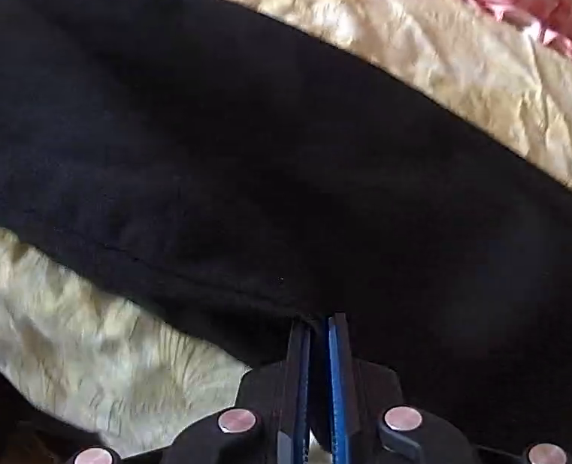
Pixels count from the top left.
Q: What's the range from the camera to point column 455, row 281?
A: Roughly 16.5 cm from the viewpoint.
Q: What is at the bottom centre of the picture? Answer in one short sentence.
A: It is a pair of dark gripper jaws with blue strips.
Q: Which lies at a shorter distance from the camera: the black pants at column 186, row 116 or point column 428, row 160?
A: The black pants at column 186, row 116 are in front.
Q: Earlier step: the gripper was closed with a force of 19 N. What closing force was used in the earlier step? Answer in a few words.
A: A force of 19 N
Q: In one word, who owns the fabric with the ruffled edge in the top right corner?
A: Unknown
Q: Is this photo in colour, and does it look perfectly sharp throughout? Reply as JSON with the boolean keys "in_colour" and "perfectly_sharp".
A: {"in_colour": true, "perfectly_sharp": false}
